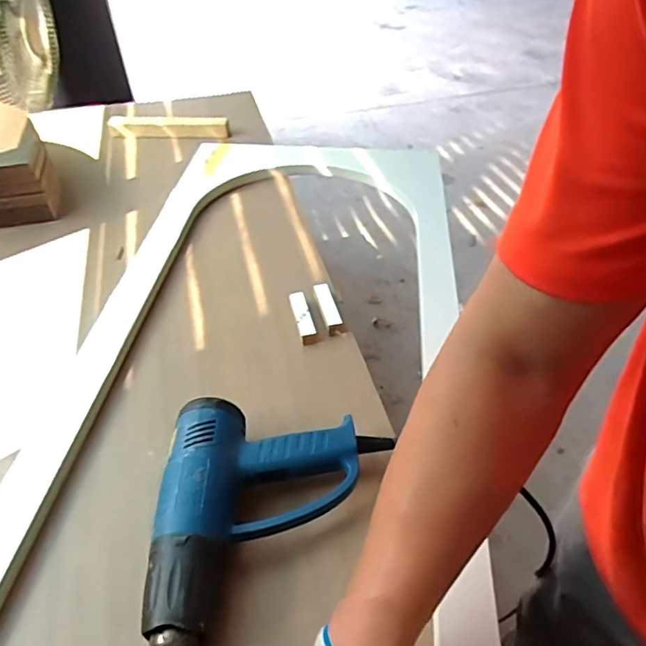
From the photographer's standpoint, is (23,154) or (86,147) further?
(86,147)

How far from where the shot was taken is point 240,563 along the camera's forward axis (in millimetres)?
477

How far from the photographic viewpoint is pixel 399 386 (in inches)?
66.96

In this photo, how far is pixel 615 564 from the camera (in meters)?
0.479

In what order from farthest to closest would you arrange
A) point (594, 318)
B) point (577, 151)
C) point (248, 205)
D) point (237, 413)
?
point (248, 205) > point (237, 413) > point (594, 318) > point (577, 151)

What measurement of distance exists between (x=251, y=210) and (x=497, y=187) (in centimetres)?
205.8

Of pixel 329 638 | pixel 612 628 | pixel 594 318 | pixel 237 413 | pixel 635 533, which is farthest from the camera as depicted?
pixel 612 628

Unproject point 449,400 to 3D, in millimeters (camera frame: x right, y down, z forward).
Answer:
(80, 50, 331)

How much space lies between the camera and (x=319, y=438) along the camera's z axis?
1.705ft

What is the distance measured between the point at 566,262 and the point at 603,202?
34 mm

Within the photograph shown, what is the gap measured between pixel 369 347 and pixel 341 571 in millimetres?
1330

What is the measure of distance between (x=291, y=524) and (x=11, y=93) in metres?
1.343

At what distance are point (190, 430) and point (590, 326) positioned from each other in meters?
0.359

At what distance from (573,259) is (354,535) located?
0.336 metres

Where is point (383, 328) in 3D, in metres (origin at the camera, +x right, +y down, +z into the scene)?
(0.215, 0.025, 1.882)

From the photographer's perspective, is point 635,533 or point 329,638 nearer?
point 329,638

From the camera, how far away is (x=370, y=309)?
200.6 cm

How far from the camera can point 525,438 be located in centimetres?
34.4

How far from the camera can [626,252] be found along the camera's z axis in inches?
10.59

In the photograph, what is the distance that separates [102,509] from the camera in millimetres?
509

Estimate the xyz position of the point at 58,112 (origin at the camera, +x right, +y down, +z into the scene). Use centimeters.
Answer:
(-64.7, -50.9, 134.4)

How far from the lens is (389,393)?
1.672 metres

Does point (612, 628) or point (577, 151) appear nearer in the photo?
point (577, 151)
